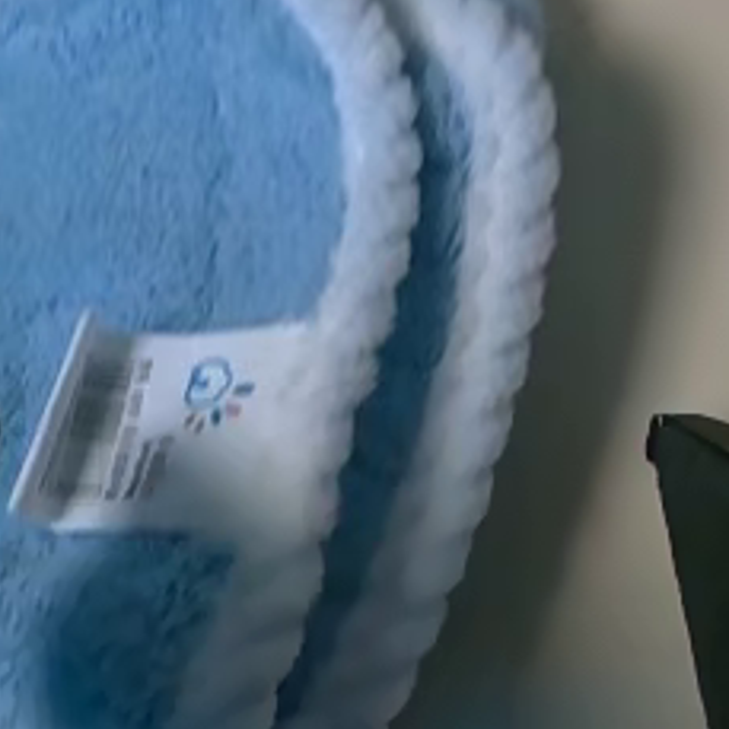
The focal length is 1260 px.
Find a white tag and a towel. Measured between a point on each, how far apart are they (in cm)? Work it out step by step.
White tag: pixel (170, 431), depth ≈ 14.2 cm
Towel: pixel (211, 119), depth ≈ 15.5 cm
Offset in the image plane ≈ 3.8 cm
Depth offset = 15.5 - 14.2 = 1.3 cm
Straight-line distance = √(offset in the image plane² + depth offset²) = √(3.8² + 1.3²) = 4.0 cm
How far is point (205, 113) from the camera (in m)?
0.156
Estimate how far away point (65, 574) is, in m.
0.145
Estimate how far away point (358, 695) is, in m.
0.128
